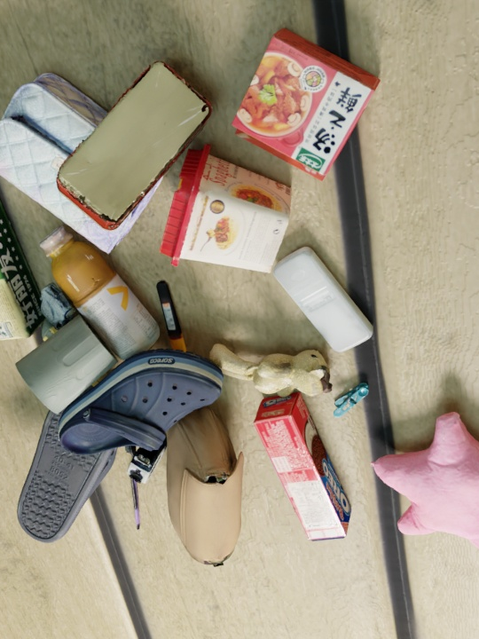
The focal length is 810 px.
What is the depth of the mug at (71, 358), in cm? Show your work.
Opposite edges: (32, 392), (99, 338)
True size ~ 11.1 cm
Size in pixels = sqrt((99 - 32)**2 + (392 - 338)**2) = 86 px
Depth = focal length * true size / size in pixels = 810 * 11.1 / 86 = 104.5 cm
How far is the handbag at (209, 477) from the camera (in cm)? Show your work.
Opposite edges: (205, 407), (204, 563)
True size ~ 21.0 cm
Size in pixels = sqrt((205 - 204)**2 + (563 - 407)**2) = 156 px
Depth = focal length * true size / size in pixels = 810 * 21.0 / 156 = 109.0 cm
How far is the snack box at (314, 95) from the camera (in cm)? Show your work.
Opposite edges: (331, 53), (276, 156)
True size ~ 12.0 cm
Size in pixels = sqrt((331 - 276)**2 + (156 - 53)**2) = 117 px
Depth = focal length * true size / size in pixels = 810 * 12.0 / 117 = 83.1 cm
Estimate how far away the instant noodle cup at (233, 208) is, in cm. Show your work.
Opposite edges: (209, 146), (173, 265)
True size ~ 13.7 cm
Size in pixels = sqrt((209 - 173)**2 + (265 - 146)**2) = 124 px
Depth = focal length * true size / size in pixels = 810 * 13.7 / 124 = 89.5 cm
